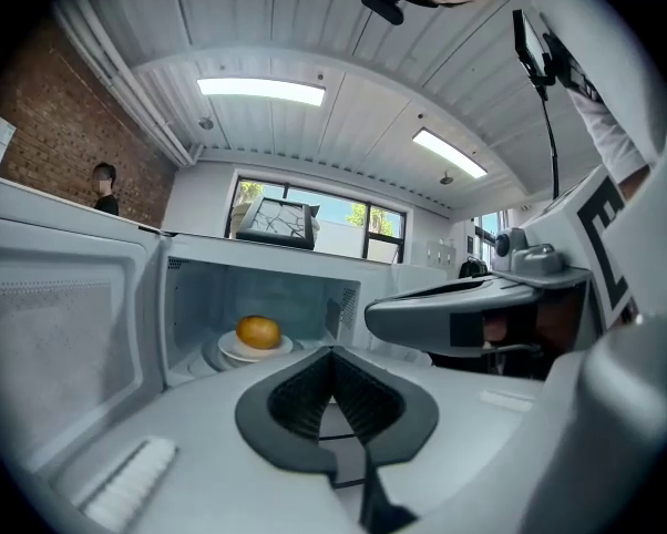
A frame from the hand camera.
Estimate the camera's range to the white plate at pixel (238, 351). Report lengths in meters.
0.274 meters or so.
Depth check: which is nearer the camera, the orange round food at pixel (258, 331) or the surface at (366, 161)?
Going with the orange round food at pixel (258, 331).
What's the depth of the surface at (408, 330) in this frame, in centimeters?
Approximately 8.8 centimeters.
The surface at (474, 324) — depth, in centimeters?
Roughly 6.3 centimeters.
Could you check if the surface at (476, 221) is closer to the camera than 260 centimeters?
no
